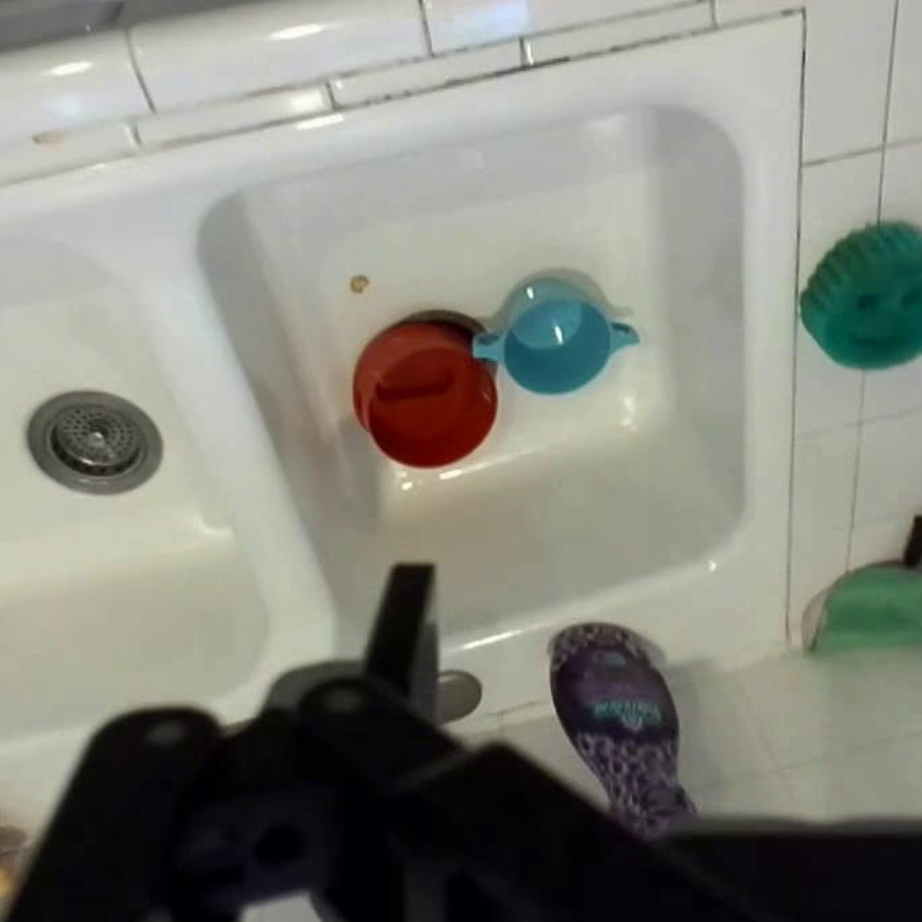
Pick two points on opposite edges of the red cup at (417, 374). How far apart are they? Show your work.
Actual size ≈ 13.5 cm
Opposite edges: (402, 323), (445, 465)
Size in the image = sqrt((445 - 402)^2 + (465 - 323)^2) = 148 px
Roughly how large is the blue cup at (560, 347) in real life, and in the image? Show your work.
Actual size ≈ 10.1 cm
Opposite edges: (505, 305), (596, 375)
Size in the image = sqrt((596 - 505)^2 + (375 - 305)^2) = 115 px
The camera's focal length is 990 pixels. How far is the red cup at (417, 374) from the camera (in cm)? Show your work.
Distance = focal length * actual size / size in the image = 990 * 13.5 / 148 = 90.3 cm
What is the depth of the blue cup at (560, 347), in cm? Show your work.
Distance = focal length * actual size / size in the image = 990 * 10.1 / 115 = 86.9 cm
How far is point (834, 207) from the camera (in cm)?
67.1
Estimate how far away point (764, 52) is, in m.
0.594
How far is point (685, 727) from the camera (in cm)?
88.7
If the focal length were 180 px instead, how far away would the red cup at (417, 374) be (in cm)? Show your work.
Distance = focal length * actual size / size in the image = 180 * 13.5 / 148 = 16.4 cm
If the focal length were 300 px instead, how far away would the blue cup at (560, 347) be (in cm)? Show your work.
Distance = focal length * actual size / size in the image = 300 * 10.1 / 115 = 26.3 cm
